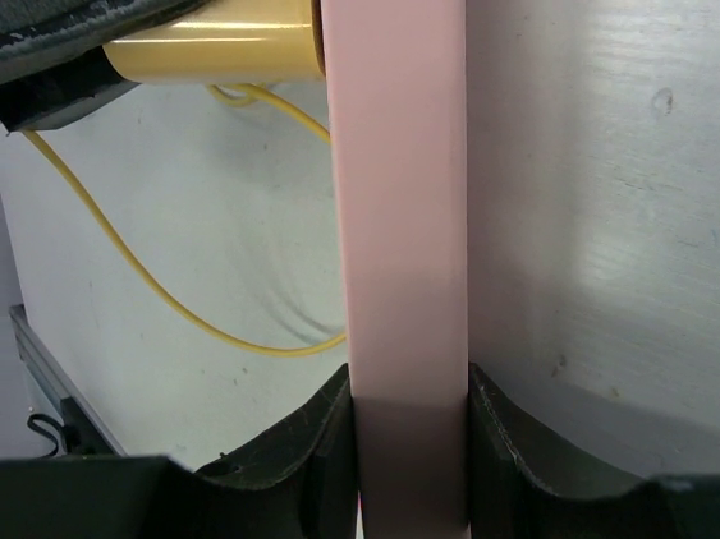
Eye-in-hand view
How much further along its pointing direction must the tool tip go to reach the level of the pink socket strip @ (397, 51)? Tell me briefly. -> Roughly 0.5 inches.
Relative to the gripper, how far over to the left or right is the pink socket strip @ (397, 51)? Tell me briefly. -> About 0.1 inches left, I think.
